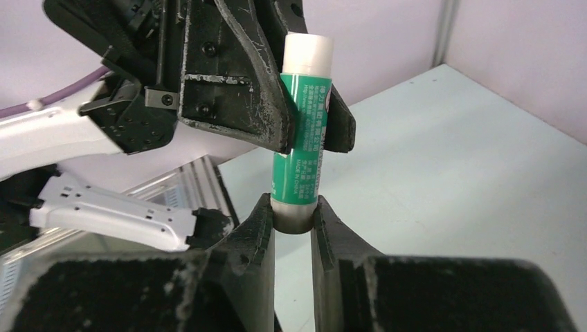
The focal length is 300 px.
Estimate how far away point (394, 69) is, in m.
0.847
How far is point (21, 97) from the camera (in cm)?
50.7
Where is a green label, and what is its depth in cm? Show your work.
Position in the image: (296, 166)
Endpoints: (295, 204), (306, 76)
Apparent size = sqrt((306 - 295)^2 + (204 - 76)^2) = 128 px
Actual size ≈ 4.7 cm
Distance = focal length * actual size / apparent size = 300 * 4.7 / 128 = 11.0 cm
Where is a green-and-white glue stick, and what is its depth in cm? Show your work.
Position in the image: (306, 79)
Endpoints: (292, 233), (310, 34)
Apparent size = sqrt((310 - 292)^2 + (233 - 34)^2) = 200 px
Actual size ≈ 7.2 cm
Distance = focal length * actual size / apparent size = 300 * 7.2 / 200 = 10.8 cm
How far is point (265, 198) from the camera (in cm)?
13.7
